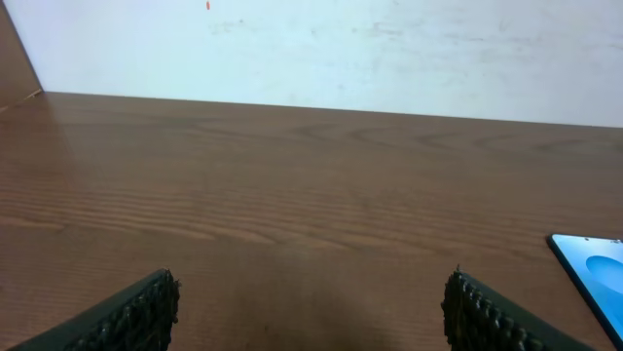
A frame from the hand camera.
Q: How far must I push the gripper forward so the fingertips line up with the phone at (589, 254) (cm)? A rough figure will do.
A: about 17 centimeters
Q: Lateral offset, tool tip to the phone at (589, 254) (cm)? A rough figure will do.
A: 27 centimeters to the right
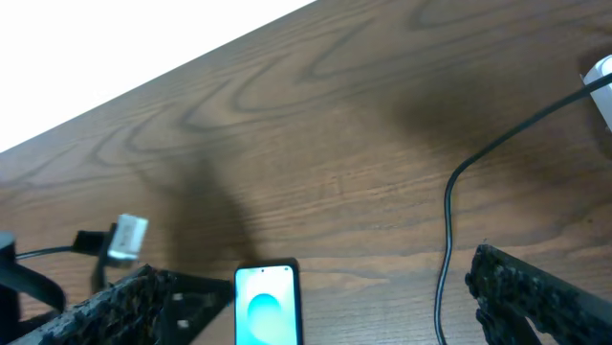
Q: How far must I push the gripper forward so the fingertips line up with the phone at (269, 300) (cm)? A rough figure will do.
A: about 16 centimeters
Q: Lateral offset, tool tip to the phone at (269, 300) (cm)? A rough figure will do.
A: 4 centimeters to the left
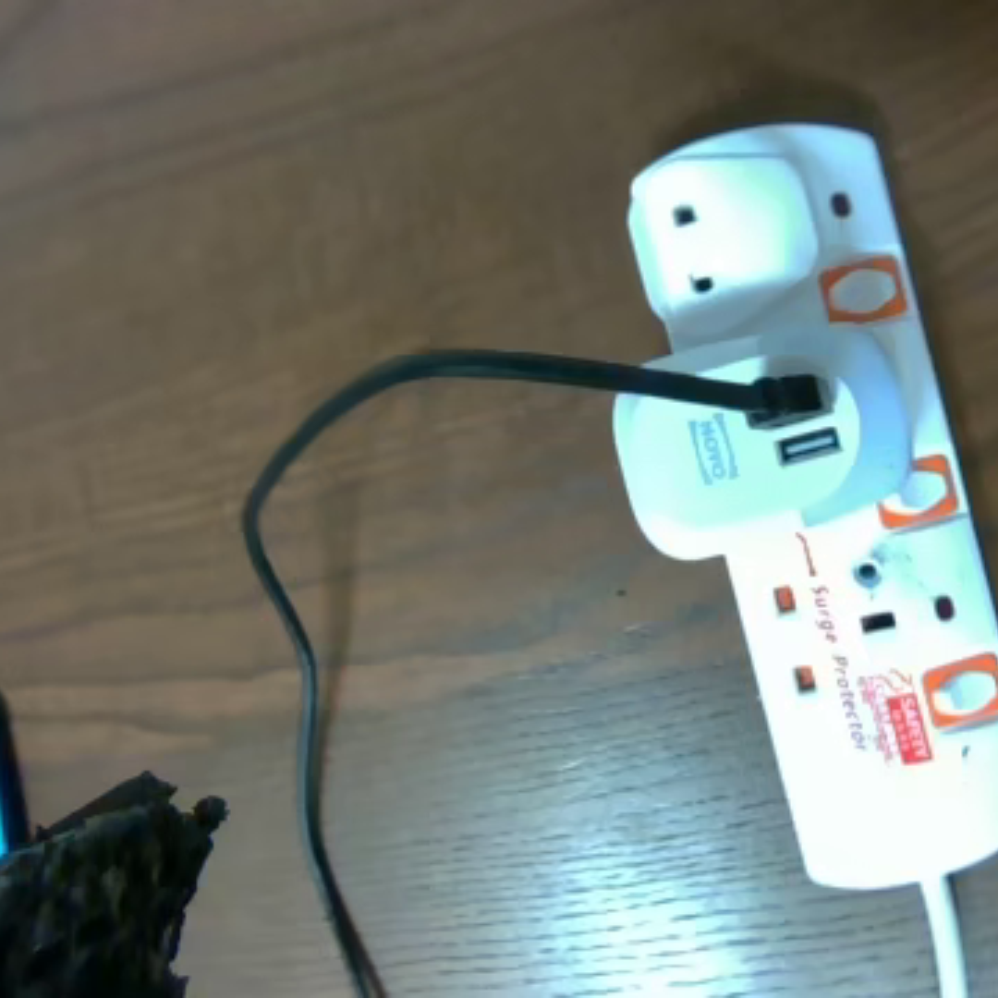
Q: How far must I push the gripper forward so the fingertips line up with the small elongated white power strip at (819, 500) (cm)? A rough figure will do.
A: about 12 centimeters
Q: Lateral offset, tool tip to the small elongated white power strip at (819, 500) (cm)? A rough figure will do.
A: 5 centimeters to the right
